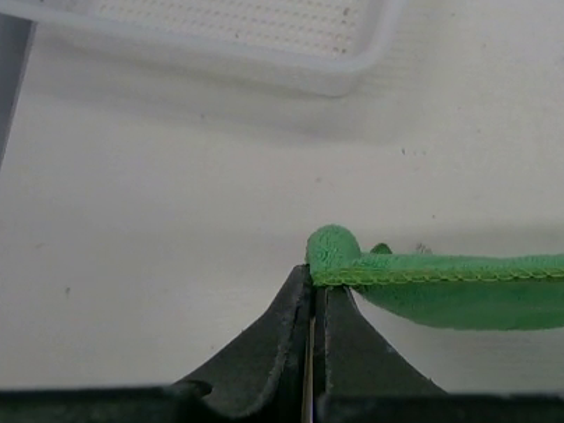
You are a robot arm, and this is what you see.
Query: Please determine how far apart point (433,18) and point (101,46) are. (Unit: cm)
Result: 32 cm
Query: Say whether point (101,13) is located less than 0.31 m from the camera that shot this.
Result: no
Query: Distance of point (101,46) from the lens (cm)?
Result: 53 cm
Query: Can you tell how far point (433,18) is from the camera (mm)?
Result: 501 mm
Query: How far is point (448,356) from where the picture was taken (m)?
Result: 0.40 m
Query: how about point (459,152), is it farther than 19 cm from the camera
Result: yes
